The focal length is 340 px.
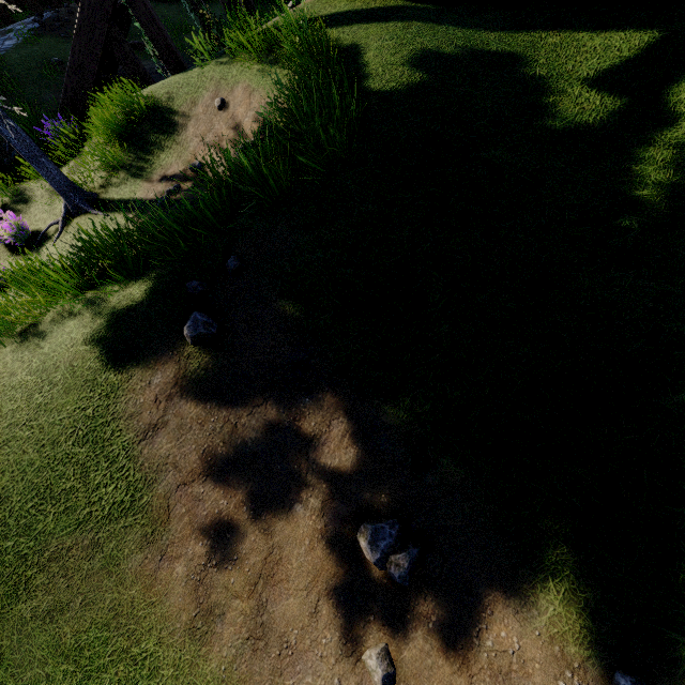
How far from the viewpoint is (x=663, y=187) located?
122 inches

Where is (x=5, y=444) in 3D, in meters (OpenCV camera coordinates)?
(-3.20, 0.97, 3.26)

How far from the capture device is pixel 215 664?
233 cm

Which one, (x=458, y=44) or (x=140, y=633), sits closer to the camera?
(x=140, y=633)

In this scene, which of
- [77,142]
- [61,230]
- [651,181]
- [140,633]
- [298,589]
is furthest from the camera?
[77,142]

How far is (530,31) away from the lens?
13.9 ft

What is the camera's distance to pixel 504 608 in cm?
190

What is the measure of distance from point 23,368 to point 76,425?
1.10 m

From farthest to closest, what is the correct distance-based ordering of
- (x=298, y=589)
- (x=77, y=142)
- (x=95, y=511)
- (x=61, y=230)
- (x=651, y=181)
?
1. (x=77, y=142)
2. (x=61, y=230)
3. (x=651, y=181)
4. (x=95, y=511)
5. (x=298, y=589)

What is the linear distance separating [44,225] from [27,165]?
1.79m

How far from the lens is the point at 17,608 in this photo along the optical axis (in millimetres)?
2768

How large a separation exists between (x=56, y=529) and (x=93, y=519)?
1.15 ft

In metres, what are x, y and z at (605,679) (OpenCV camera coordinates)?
(1.25, 1.60, 1.62)

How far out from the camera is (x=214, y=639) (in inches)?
94.5

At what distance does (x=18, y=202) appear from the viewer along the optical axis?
23.8 feet

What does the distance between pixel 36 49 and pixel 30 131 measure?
5.44 meters

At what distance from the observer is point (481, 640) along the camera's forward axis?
187 centimetres

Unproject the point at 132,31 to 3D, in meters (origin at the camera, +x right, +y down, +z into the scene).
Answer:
(-8.41, -12.44, 13.70)

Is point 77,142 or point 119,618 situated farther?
point 77,142

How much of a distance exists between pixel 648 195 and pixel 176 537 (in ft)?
16.6

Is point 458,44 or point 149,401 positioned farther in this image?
point 458,44

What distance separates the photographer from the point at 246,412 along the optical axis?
119 inches

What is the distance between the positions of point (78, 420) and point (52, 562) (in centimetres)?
117
